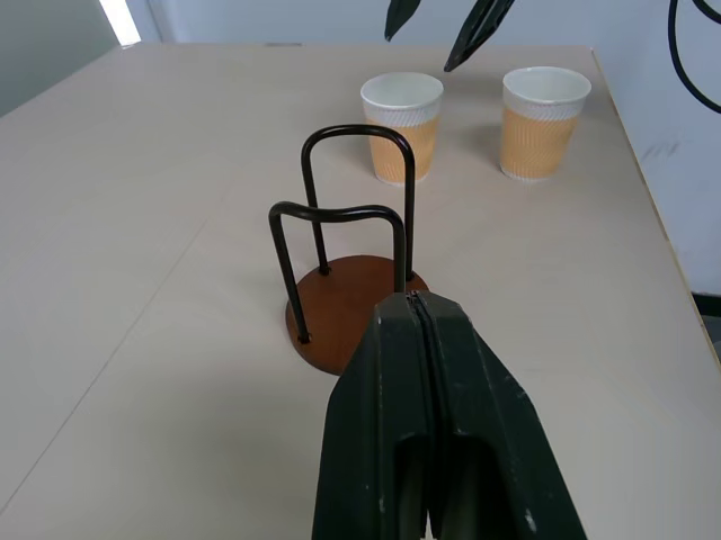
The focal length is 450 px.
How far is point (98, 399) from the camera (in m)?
0.289
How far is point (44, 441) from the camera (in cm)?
27.2
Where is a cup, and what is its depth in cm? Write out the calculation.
Location: (546, 87)
Endpoints: (543, 177), (548, 66)
Size in pixels = √((548 − 543)² + (177 − 66)²) = 111 px
Physical size ≈ 9.9 cm
Depth = focal length × physical size / size in pixels = 450 × 9.9 / 111 = 40.1 cm
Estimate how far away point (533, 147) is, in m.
0.394
